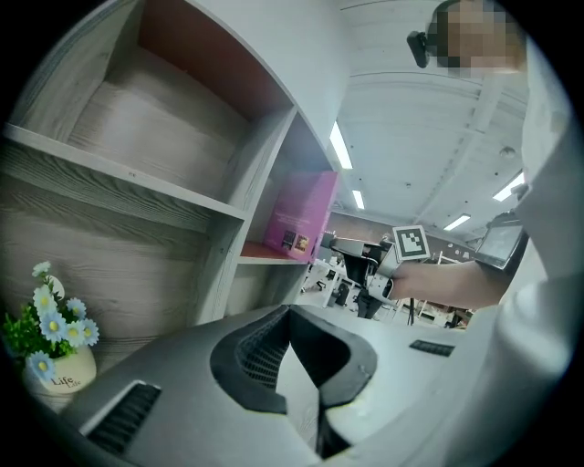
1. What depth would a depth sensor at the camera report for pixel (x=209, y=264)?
225 millimetres
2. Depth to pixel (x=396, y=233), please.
221 millimetres
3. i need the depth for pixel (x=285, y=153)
360 millimetres
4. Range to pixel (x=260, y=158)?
202 millimetres
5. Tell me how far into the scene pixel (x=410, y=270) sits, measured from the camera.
202 millimetres
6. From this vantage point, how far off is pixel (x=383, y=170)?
2410 millimetres
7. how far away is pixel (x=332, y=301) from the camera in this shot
2487 millimetres
